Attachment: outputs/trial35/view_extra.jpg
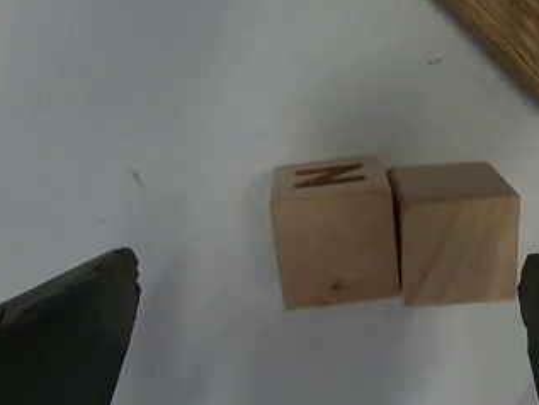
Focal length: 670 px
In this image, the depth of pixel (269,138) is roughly 18.6 cm.
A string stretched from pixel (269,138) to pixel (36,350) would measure 9.4 cm.
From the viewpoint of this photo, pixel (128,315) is 15.1 cm away.
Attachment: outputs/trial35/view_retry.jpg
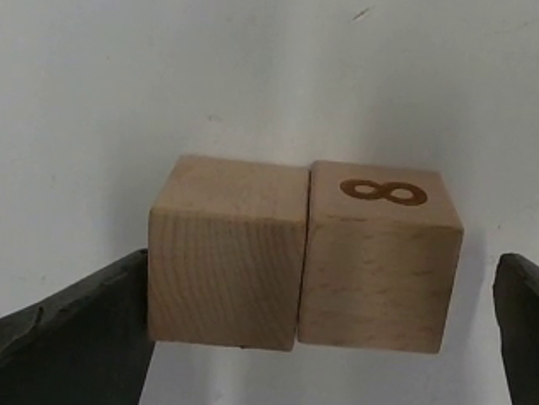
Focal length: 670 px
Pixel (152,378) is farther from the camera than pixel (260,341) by 4.4 cm.
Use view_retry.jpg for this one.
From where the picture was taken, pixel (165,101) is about 14.8 cm away.
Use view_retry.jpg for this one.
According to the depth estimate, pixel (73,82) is 14.8 cm from the camera.
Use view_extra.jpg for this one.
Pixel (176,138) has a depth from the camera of 18.8 cm.
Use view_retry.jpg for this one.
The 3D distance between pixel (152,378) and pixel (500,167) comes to 10.3 cm.
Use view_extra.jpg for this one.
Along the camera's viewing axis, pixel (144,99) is 18.5 cm out.
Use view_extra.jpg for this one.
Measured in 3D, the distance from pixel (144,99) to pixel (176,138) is 1.3 cm.
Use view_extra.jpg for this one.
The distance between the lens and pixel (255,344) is 20.8 cm.
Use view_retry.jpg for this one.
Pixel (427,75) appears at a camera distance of 14.1 cm.
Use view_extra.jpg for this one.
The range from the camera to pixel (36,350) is 10.9 cm.
